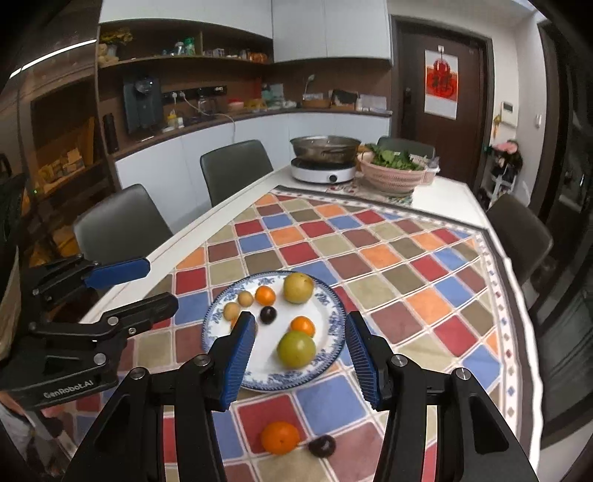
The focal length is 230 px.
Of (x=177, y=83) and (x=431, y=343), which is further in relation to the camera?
(x=177, y=83)

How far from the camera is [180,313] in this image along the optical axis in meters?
0.352

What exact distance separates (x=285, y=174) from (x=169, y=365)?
817 millimetres

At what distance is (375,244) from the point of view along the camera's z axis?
0.490 m

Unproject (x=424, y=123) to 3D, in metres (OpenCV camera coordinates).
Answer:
(1.194, -1.266, 1.687)

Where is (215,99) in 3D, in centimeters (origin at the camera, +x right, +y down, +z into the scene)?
(-64.9, -120.3, 137.5)

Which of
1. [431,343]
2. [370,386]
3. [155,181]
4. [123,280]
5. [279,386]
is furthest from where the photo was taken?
[155,181]

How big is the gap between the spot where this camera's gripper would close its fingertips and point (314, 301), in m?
0.237

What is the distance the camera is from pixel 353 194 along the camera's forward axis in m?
0.717

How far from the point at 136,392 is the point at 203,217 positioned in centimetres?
64.2

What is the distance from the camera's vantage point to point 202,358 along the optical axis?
0.074 metres

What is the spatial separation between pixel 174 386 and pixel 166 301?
0.071 meters

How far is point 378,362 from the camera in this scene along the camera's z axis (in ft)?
0.245

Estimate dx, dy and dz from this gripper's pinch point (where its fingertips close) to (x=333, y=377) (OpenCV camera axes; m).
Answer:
(0.042, 0.121, 0.134)

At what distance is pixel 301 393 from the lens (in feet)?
0.814

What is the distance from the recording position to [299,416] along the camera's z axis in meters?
0.223

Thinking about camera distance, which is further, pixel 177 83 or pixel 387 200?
pixel 177 83

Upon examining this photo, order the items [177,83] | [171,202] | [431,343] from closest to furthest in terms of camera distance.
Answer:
[431,343] < [171,202] < [177,83]

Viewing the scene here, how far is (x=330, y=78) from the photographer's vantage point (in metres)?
1.637

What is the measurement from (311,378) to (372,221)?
1.433 feet

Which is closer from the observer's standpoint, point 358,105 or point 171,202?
point 171,202

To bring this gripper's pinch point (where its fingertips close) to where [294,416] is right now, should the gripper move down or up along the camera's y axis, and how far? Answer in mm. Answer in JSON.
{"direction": "down", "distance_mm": 154}

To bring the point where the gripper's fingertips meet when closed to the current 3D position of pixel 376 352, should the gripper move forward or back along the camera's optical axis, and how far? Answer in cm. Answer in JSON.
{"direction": "back", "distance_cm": 4.9}

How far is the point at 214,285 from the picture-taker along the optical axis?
16.02 inches

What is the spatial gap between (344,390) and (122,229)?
89.4cm

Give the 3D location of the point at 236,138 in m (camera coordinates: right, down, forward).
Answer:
(-0.413, -0.760, 1.312)

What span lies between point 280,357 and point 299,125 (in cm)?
200.1
